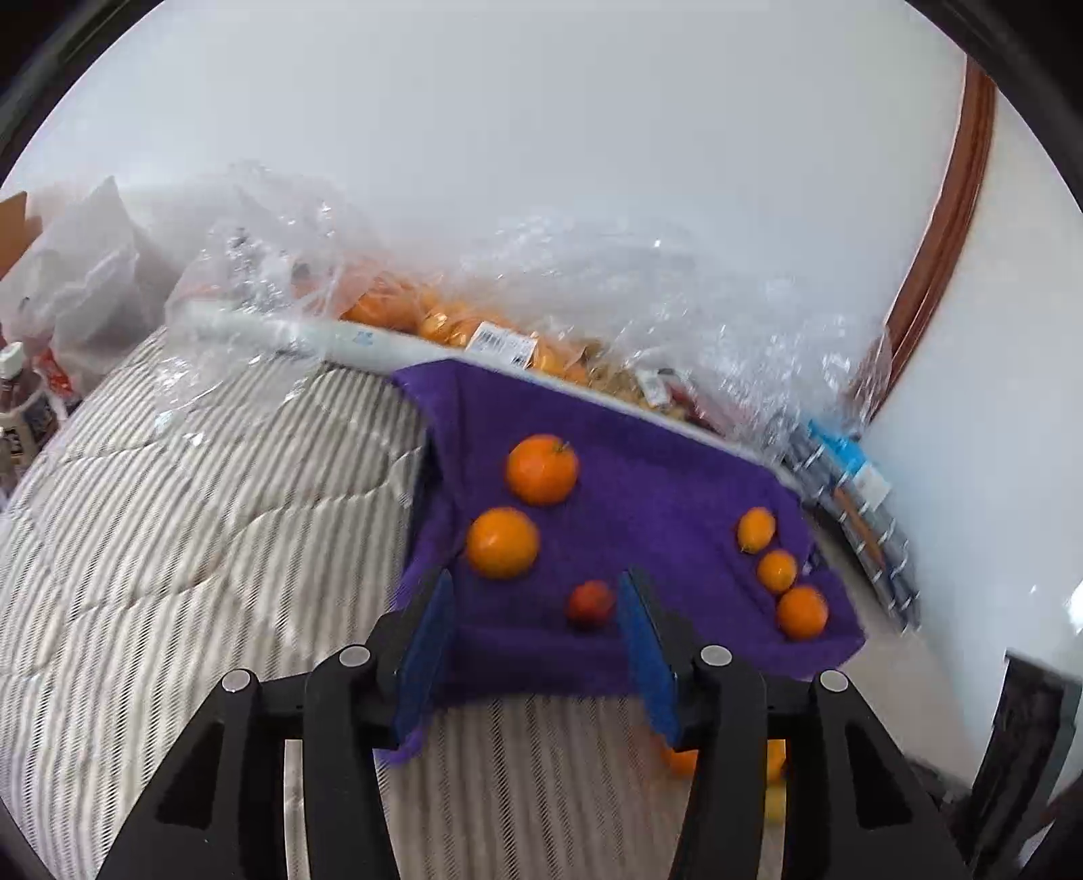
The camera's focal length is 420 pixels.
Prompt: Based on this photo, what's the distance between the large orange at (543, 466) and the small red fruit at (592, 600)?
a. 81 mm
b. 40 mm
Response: a

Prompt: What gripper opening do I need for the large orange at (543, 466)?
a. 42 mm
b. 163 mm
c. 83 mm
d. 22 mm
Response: a

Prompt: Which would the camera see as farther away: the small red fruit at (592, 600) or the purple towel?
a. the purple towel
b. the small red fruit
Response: a

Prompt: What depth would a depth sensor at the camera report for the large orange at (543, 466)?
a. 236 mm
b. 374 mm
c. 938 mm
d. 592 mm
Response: a

